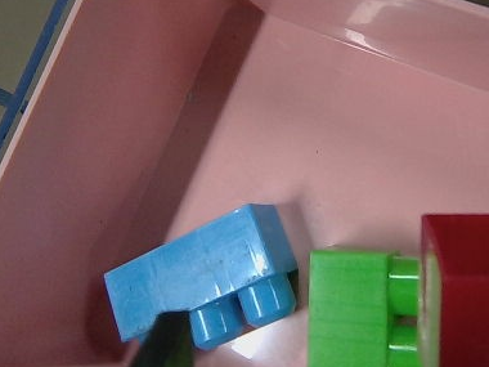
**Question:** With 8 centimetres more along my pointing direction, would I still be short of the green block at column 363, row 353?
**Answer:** yes

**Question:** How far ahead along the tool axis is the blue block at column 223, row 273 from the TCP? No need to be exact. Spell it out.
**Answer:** fourteen centimetres

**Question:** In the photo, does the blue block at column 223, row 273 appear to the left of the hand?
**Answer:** yes

